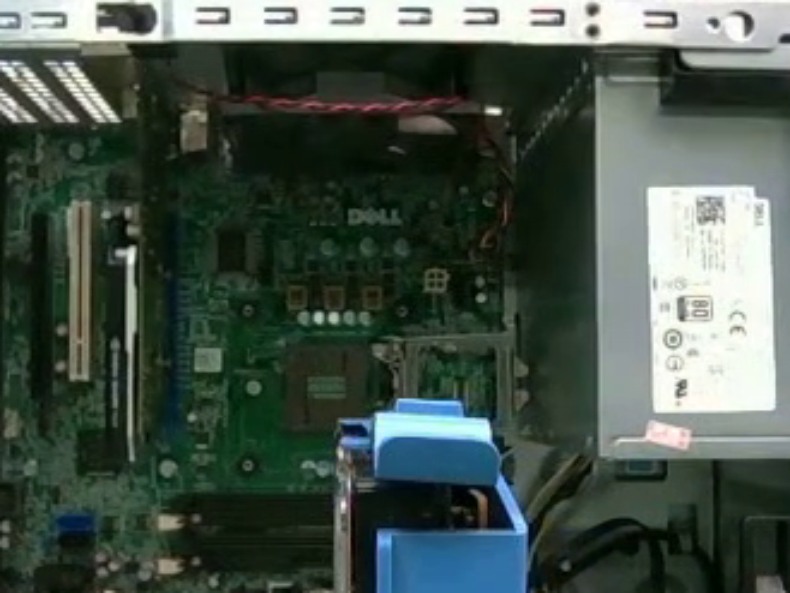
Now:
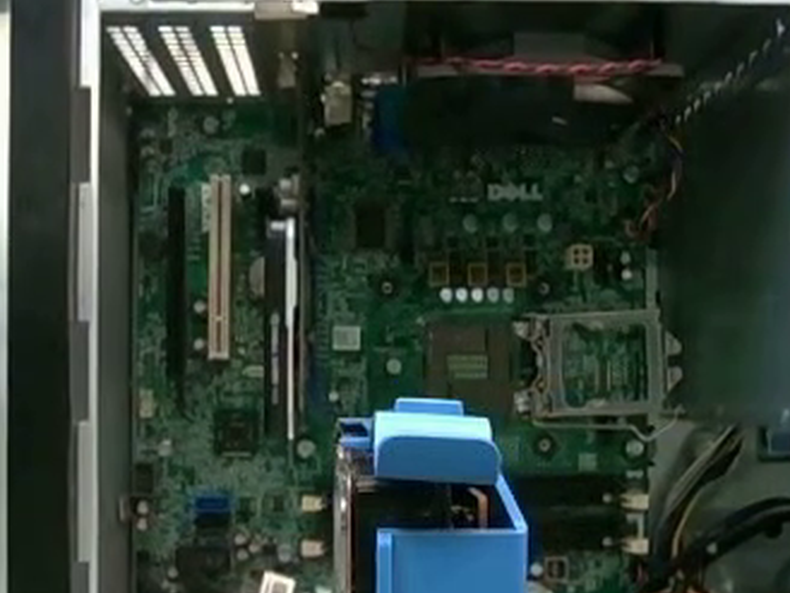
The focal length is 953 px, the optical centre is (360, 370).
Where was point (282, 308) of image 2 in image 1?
[122, 334]
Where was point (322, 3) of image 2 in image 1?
[129, 44]
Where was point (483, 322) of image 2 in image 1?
[342, 345]
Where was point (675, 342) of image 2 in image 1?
[522, 365]
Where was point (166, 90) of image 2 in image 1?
[27, 118]
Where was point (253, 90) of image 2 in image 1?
[112, 118]
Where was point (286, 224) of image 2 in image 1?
[128, 252]
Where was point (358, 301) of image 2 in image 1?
[220, 323]
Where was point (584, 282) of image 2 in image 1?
[443, 305]
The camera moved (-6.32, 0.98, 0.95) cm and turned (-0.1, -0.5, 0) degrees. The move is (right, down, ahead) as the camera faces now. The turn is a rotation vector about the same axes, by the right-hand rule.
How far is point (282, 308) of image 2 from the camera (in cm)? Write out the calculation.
In image 1: (122, 334)
Lens distortion: small
With the camera's turn undone = (122, 334) rotated by (0.1, 0.5, 0) degrees = (131, 332)
Shift in x = 131 - 282 = -151 px
Pixels from centre = 131 - 360 = -229 px
Depth = (focal length · move right - pixels from centre · move ahead) / shift = (953 · (-6.32) - (-229) · 0.95) / (-151) = (-6022.96 - (-217.55)) / (-151) = -5805.41 / (-151) = 38.4 cm
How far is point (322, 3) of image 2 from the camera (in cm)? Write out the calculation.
In image 1: (129, 44)
Lens distortion: small
With the camera's turn undone = (129, 44) rotated by (0.1, 0.5, 0) degrees = (138, 43)
Shift in x = 138 - 322 = -184 px
Pixels from centre = 138 - 360 = -222 px
Depth = (focal length · move right - pixels from centre · move ahead) / shift = (953 · (-6.32) - (-222) · 0.95) / (-184) = (-6022.96 - (-210.9)) / (-184) = -5812.06 / (-184) = 31.6 cm
